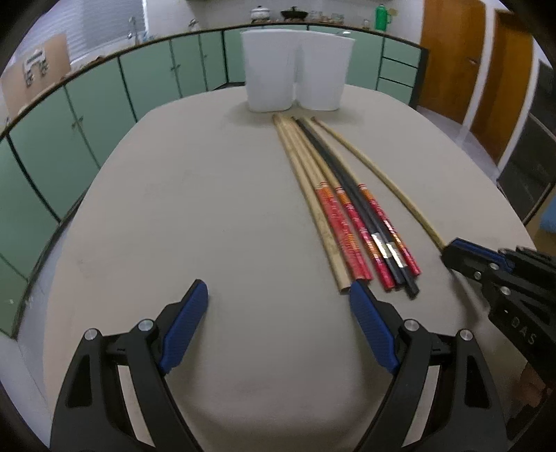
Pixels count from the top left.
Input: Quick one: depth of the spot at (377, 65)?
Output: Approximately 141.4 cm.
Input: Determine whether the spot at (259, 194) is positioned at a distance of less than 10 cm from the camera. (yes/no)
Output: No.
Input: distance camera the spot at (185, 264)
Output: Approximately 12.0 cm.
